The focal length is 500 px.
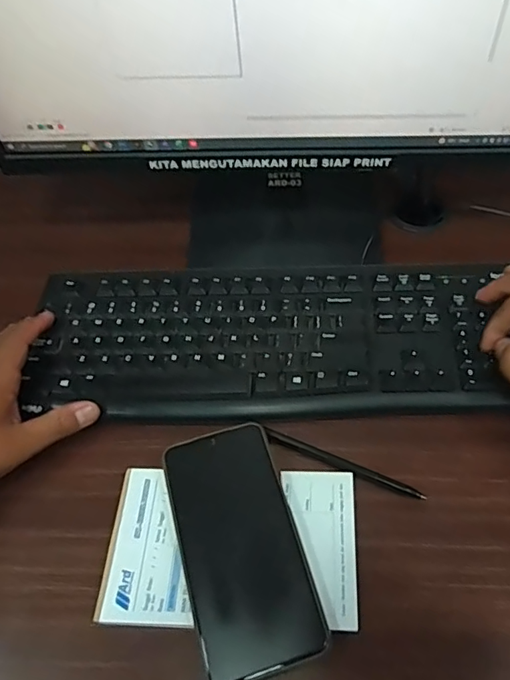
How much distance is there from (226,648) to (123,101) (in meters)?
0.417

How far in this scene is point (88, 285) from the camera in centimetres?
47.6

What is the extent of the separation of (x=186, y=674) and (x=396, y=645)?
13.1cm

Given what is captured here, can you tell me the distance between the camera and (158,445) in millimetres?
392

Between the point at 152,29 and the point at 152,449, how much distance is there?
310 millimetres

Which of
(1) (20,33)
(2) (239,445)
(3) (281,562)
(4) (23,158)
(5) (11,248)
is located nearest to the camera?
(3) (281,562)

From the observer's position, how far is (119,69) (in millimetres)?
425

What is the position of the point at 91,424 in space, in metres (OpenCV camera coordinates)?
(-0.125, 0.068, 0.399)

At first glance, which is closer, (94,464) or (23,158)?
(94,464)

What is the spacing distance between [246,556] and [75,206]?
1.431 feet

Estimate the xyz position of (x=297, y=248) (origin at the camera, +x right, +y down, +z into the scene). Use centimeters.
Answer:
(4.1, -8.4, 48.6)

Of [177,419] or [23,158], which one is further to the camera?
[23,158]

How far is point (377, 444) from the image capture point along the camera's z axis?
0.375 meters

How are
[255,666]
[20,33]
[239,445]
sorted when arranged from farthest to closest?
[20,33] → [239,445] → [255,666]

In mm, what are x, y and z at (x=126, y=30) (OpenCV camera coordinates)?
(-91, -222, 403)

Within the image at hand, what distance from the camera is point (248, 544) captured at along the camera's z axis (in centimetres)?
32.4

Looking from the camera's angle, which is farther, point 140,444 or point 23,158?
point 23,158

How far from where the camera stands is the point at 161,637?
0.313m

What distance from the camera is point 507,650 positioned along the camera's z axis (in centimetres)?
27.8

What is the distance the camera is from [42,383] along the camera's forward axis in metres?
0.425

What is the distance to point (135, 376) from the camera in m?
0.418

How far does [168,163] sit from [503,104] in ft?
0.943

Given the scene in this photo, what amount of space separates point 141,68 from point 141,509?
0.335 m
